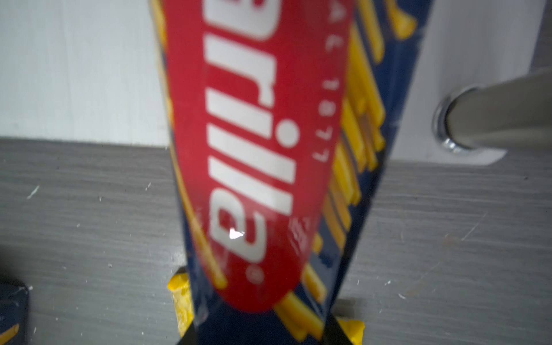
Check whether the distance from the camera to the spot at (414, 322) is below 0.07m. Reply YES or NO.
NO

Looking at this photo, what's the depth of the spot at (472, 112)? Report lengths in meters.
0.082m

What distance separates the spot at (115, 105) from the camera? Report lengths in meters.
0.116m

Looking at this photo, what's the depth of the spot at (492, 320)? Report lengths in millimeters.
168mm

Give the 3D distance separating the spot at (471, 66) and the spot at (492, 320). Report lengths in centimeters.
20.9cm

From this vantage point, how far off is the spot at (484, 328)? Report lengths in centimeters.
17.0cm

